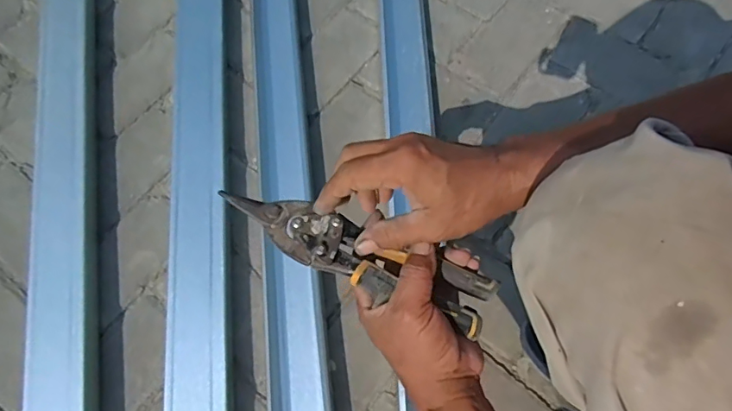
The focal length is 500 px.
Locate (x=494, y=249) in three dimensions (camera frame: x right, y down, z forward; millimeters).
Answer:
(169, 59, 656)

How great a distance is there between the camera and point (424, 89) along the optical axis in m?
0.743

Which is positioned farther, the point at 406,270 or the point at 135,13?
the point at 135,13

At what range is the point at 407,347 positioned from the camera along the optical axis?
36.2cm

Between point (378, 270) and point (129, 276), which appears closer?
point (378, 270)

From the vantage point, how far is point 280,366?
615 millimetres

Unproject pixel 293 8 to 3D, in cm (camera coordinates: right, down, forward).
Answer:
(-12.0, -32.4, 81.5)

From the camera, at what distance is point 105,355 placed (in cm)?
63.4

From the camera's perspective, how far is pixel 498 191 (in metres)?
0.352

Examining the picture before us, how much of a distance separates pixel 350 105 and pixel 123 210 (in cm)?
36.2

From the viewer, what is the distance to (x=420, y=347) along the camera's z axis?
35.9cm

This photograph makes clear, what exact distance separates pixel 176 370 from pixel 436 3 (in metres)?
0.680

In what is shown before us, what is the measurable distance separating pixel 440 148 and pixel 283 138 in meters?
0.404

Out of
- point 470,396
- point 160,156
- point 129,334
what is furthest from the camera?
point 160,156

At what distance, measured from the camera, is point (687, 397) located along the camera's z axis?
0.232 metres

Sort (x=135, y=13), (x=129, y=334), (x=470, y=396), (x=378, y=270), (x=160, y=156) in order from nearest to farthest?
(x=470, y=396) < (x=378, y=270) < (x=129, y=334) < (x=160, y=156) < (x=135, y=13)

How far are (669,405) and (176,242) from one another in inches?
21.96

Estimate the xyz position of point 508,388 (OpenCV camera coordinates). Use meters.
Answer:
(0.170, 0.217, 0.591)

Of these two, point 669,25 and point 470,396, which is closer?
point 470,396

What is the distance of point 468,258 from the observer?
0.407 metres

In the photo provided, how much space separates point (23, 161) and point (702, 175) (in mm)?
841

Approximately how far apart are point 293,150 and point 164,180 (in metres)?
0.194

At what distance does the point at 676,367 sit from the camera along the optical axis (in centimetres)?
22.5
